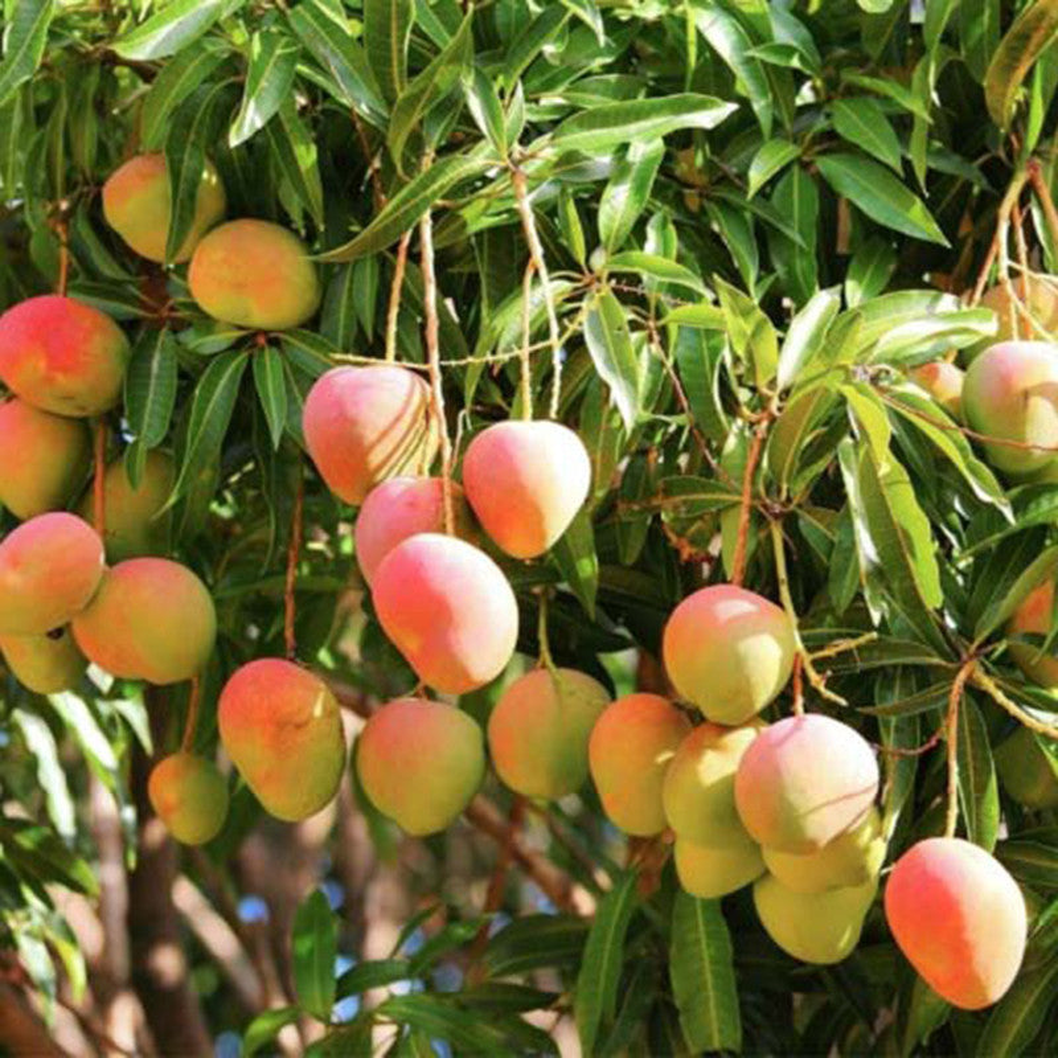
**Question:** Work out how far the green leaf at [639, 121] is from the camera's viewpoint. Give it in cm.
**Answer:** Around 223.1 centimetres.

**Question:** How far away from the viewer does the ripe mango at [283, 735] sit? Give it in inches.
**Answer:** Around 87.7 inches.

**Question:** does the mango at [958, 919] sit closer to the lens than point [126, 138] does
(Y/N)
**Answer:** Y

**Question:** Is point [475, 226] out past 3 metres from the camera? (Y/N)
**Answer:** N

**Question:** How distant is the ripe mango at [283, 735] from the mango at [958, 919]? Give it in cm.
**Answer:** 50.1 centimetres

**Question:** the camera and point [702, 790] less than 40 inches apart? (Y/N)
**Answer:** N

